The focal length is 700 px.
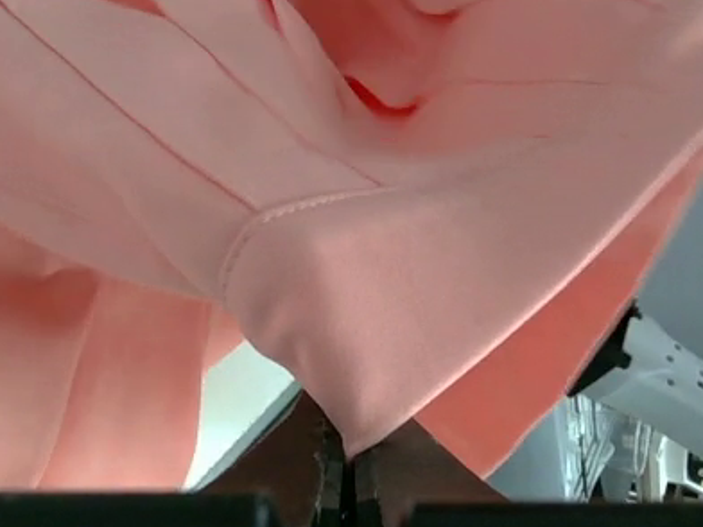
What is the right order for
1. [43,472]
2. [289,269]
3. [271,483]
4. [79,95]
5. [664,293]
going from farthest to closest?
[664,293], [43,472], [79,95], [289,269], [271,483]

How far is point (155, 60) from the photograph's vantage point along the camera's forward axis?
17.3 cm

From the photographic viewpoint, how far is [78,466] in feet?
0.854

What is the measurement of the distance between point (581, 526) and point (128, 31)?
17.5 centimetres

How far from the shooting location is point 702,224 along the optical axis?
79.0 centimetres

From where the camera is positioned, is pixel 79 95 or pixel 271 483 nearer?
pixel 271 483

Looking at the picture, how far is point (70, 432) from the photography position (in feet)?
0.846

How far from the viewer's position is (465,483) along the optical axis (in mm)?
81

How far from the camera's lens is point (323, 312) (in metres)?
0.115

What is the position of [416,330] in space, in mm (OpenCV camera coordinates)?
(11, 11, 116)

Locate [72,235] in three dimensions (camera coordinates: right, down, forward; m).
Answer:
(-0.066, -0.007, 0.165)

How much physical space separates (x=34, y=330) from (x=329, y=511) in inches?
8.29

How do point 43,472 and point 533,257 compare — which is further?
point 43,472

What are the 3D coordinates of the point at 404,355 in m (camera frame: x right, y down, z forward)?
(0.008, 0.014, 0.113)

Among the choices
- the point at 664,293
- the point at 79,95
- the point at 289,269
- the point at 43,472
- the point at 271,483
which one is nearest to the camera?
the point at 271,483

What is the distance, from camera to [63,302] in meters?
0.258

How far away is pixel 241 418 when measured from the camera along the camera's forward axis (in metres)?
0.354

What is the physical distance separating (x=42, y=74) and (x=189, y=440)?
0.583 feet

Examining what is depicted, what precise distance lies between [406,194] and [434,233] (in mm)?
11

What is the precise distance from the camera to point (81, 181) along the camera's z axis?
0.509ft

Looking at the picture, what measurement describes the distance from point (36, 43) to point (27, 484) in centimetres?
15.6

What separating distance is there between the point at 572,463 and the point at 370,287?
0.913m

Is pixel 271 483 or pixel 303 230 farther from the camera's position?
pixel 303 230
